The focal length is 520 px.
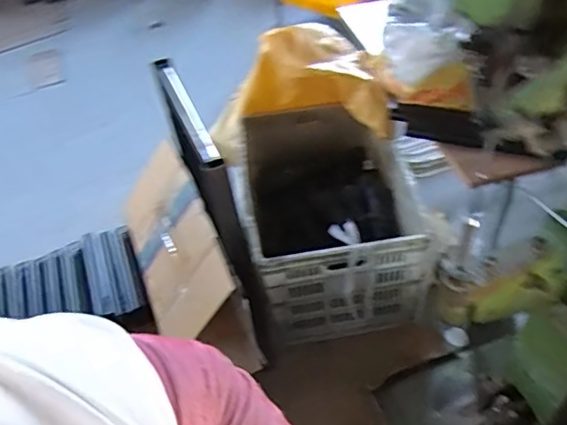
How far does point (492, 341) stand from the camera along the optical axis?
1.44 meters

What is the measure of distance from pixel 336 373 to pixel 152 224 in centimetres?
69.5

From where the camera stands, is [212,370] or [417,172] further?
[417,172]

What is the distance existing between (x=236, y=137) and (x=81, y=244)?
2.060 feet

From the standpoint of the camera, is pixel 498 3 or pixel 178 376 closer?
pixel 178 376

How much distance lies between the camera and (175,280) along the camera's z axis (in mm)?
1294

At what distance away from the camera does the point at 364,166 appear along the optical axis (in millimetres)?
1854

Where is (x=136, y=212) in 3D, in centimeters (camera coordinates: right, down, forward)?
(-42.8, 0.1, 156.6)

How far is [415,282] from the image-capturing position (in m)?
1.46

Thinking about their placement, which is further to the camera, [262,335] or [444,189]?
[444,189]

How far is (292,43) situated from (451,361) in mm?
1007

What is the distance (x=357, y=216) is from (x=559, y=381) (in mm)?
755

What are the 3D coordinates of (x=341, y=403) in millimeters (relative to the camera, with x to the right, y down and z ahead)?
(168, 558, 1488)

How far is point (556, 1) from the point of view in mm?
361

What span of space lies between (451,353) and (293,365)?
0.47 m

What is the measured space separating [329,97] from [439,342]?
83.0 cm

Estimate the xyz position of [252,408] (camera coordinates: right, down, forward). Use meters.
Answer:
(-0.020, 0.127, 0.337)

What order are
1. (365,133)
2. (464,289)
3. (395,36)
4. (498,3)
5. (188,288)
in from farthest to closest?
(365,133) > (188,288) > (395,36) > (464,289) > (498,3)

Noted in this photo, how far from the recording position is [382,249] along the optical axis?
52.71 inches

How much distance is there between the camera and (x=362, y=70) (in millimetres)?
1560

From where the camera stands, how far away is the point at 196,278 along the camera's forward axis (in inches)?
48.38

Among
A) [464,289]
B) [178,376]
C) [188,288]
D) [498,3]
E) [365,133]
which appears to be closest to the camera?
[178,376]

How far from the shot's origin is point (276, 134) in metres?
1.83
